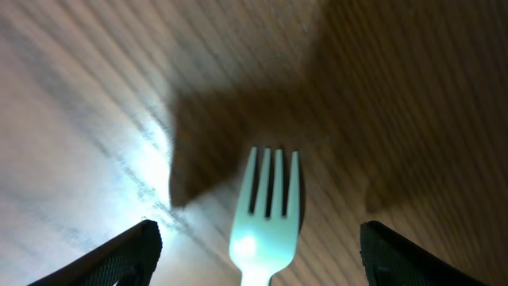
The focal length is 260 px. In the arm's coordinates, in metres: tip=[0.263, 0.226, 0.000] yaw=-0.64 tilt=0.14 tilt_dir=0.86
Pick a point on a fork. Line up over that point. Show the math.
Fork: pixel (263, 241)
Going straight down, the gripper lands at: (253, 232)
Gap right in the picture ≈ 0.004 m
Gap up in the picture ≈ -0.003 m
Picture right, in the arm's axes = (cos(yaw), sin(yaw)) = (cos(-0.64), sin(-0.64)) = (0.802, -0.597)
Picture up, in the arm's axes = (-sin(yaw), cos(yaw)) = (0.597, 0.802)
Move = gap right · picture right + gap up · picture up = 0.004 · (0.802, -0.597) + (-0.003) · (0.597, 0.802) = (0.001, -0.005) m
Target = tip + move = (0.263, 0.226) + (0.001, -0.005) = (0.264, 0.221) m
Distance to move = √(0.001² + (-0.005)²) = 0.005 m
Already lined up (within 0.02 m)? 0.005 < 0.02, so yes
